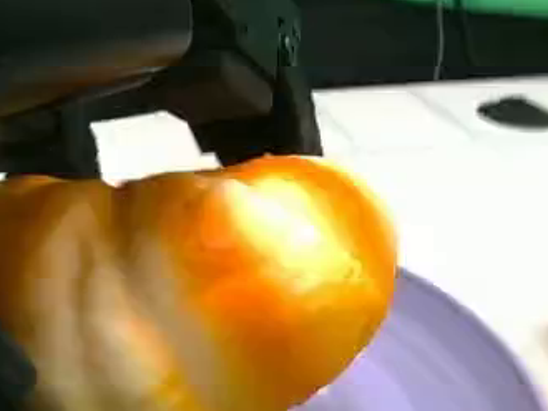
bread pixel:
(160, 299)
